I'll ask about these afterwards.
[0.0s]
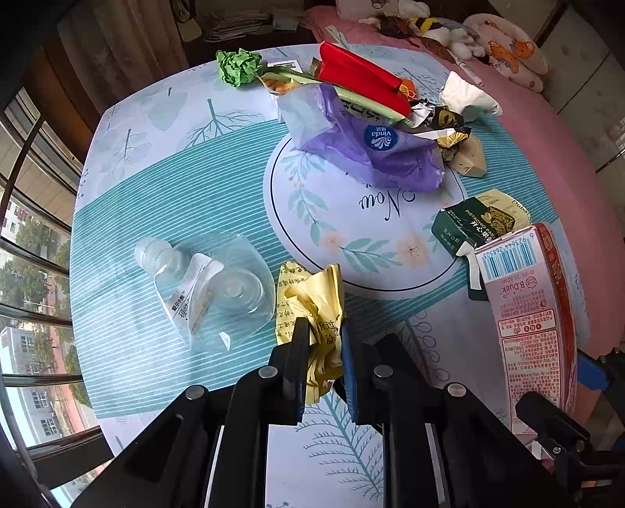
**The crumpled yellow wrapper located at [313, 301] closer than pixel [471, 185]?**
Yes

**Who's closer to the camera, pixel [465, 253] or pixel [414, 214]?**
Pixel [465, 253]

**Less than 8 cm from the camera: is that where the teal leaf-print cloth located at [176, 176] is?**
No

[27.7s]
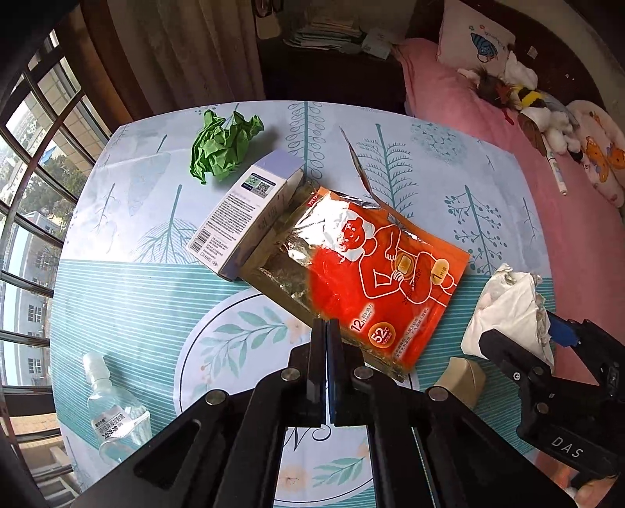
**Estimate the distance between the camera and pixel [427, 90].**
56.8 cm

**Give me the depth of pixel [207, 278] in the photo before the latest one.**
11.1 cm

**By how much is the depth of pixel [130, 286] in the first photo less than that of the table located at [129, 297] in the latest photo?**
2.5 cm

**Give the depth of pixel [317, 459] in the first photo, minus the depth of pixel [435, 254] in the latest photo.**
-4.7 cm

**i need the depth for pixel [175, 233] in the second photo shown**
19.1 cm

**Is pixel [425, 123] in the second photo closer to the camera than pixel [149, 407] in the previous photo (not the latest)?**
No

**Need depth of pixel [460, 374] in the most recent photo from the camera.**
14.9 cm

